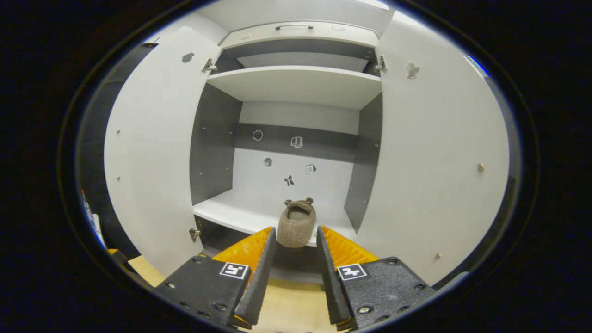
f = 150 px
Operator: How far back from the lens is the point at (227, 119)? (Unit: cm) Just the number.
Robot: 47.7
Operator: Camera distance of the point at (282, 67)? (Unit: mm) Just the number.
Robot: 261
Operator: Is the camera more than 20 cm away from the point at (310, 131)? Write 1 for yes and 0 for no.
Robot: 1
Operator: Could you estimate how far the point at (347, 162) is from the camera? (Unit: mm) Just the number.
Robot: 517
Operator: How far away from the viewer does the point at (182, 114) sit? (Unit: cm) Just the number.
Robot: 26.4
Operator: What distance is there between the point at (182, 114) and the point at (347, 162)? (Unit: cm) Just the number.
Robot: 54.8
